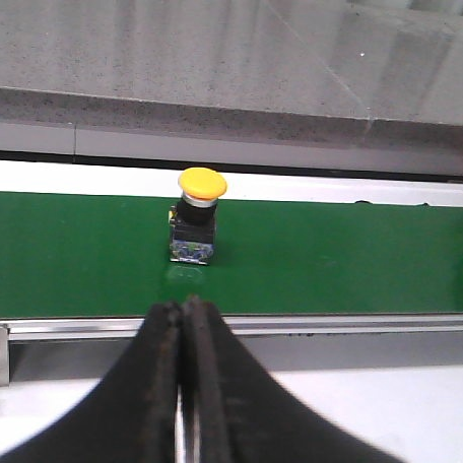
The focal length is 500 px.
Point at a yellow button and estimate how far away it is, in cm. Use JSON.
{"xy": [201, 183], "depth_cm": 37.6}
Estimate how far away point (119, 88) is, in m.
0.596
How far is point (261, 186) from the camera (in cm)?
65.1
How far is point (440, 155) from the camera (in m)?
0.701
